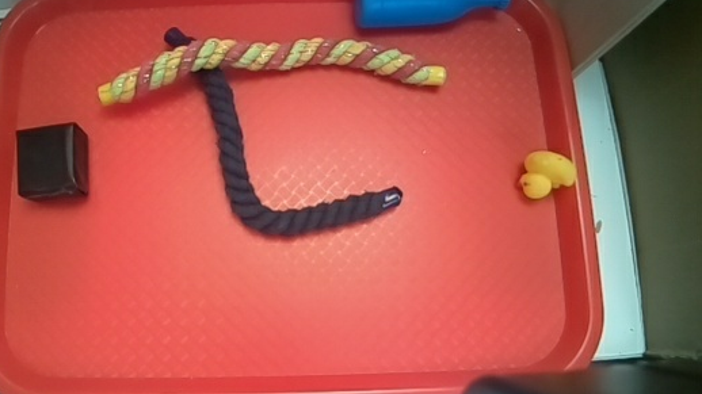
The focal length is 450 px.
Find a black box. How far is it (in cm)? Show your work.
Location: (52, 160)
Edge pixels: (51, 126), (53, 197)
Span in the image = √((53 − 51)² + (197 − 126)²) = 71 px
Real span ≈ 4.7 cm
Distance from the camera = focal length × real span / span in the image = 450 × 4.7 / 71 = 29.8 cm
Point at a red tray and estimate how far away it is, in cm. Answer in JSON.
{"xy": [285, 309], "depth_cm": 29.2}
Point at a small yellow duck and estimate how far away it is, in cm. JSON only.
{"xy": [546, 173], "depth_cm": 29.4}
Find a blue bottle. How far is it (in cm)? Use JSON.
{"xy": [427, 2], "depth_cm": 29.7}
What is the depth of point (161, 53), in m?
0.310
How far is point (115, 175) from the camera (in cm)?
29.8
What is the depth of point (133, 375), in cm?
28.5
